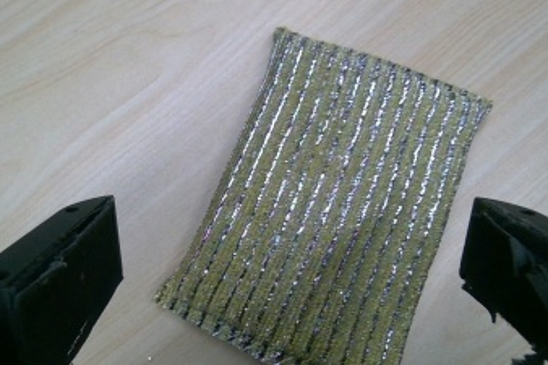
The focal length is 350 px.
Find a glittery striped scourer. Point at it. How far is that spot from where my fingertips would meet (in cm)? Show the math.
Where the fingertips would meet: pixel (287, 213), depth ~ 11.4 cm
Glittery striped scourer: pixel (297, 279), depth ~ 14.1 cm
Forward = object depth - fingertip depth = 14.1 - 11.4 = 2.7 cm
Right of the fingertips ~ 0.6 cm
Down from the fingertips ~ 2.8 cm
Distance = sqrt(forward**2 + right**2 + down**2) = sqrt(2.7**2 + 0.6**2 + 2.8**2) = 3.9 cm
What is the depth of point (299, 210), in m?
0.146
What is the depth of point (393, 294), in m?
0.139
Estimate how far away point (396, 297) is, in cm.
13.9
